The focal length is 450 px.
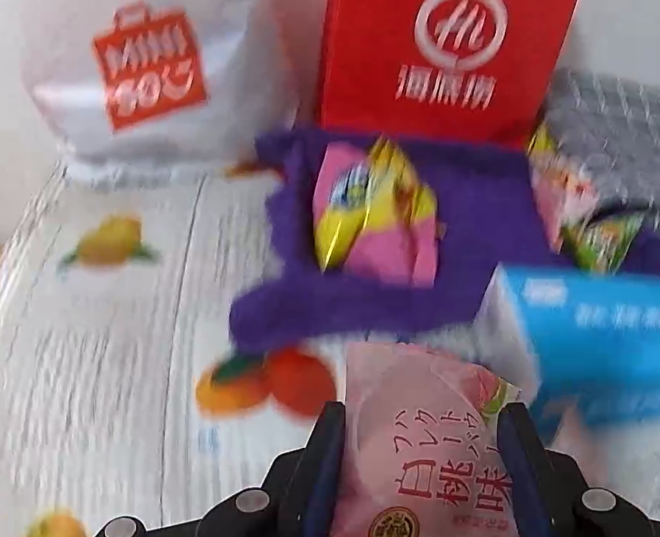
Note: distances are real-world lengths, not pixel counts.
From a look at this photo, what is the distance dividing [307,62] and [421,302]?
335 millimetres

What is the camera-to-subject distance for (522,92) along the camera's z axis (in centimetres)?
40.1

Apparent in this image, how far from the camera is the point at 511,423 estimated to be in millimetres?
95

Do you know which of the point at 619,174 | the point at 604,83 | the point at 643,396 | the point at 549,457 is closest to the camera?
the point at 549,457

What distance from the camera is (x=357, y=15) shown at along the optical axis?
344 millimetres

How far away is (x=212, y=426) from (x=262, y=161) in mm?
259

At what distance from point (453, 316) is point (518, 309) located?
5.6 centimetres

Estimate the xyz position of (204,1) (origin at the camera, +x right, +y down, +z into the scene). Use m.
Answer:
(-0.103, -0.197, 0.289)

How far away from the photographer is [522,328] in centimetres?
22.3

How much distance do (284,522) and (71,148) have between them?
0.405m

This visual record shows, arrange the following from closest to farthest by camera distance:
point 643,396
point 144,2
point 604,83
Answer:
point 643,396 < point 144,2 < point 604,83

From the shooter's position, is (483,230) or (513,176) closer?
(483,230)

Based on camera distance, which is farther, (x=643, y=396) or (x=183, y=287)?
(x=183, y=287)

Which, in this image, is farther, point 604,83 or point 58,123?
point 604,83

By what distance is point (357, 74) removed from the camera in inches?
15.20

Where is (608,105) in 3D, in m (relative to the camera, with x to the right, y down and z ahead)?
(0.351, -0.223, 0.482)

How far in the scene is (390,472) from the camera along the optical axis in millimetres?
92

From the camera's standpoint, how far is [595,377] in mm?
202

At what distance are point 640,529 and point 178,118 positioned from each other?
0.389 meters

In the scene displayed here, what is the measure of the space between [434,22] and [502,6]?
65 millimetres

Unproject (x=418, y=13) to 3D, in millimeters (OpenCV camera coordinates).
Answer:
(66, -222, 344)

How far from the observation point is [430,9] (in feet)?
1.115

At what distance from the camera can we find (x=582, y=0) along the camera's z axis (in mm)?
422
